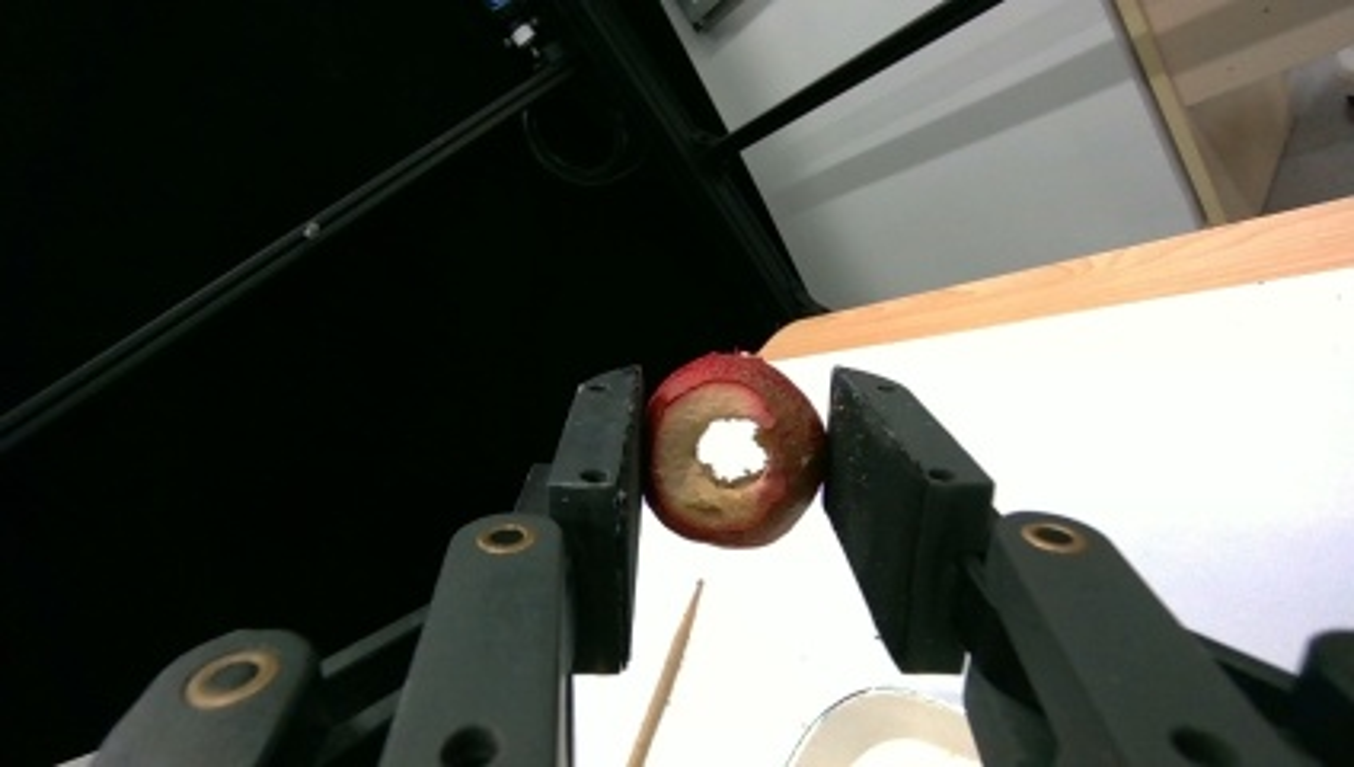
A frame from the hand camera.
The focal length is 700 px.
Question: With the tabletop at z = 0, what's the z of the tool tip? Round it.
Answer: 16 cm

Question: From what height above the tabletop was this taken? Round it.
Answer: 21 cm

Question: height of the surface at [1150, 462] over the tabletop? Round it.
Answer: 0 cm

